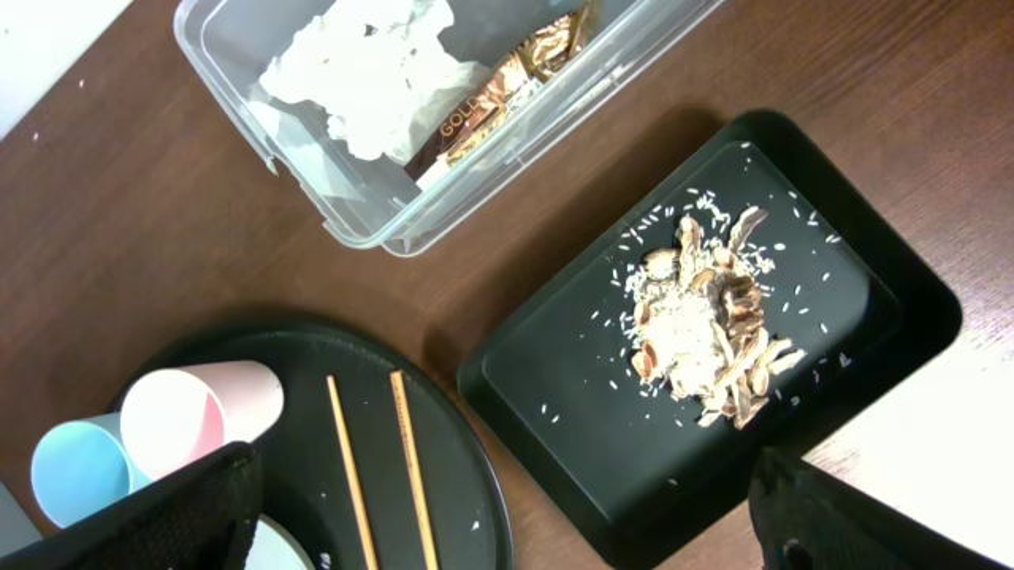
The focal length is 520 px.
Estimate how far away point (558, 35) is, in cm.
33.6
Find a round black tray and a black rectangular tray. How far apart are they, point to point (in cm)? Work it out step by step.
Round black tray: at (308, 349), depth ≈ 39.9 cm
Black rectangular tray: at (642, 474), depth ≈ 36.9 cm
Gap in the image plane ≈ 26.6 cm
Depth gap = 39.9 − 36.9 = 3.0 cm
Straight-line distance = √(gap in the image plane² + depth gap²) = √(26.6² + 3.0²) = 26.8 cm
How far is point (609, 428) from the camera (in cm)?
37.1
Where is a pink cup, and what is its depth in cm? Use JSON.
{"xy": [206, 406], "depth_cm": 35.2}
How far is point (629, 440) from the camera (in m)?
0.369
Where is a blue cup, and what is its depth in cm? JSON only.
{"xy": [86, 474], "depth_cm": 37.1}
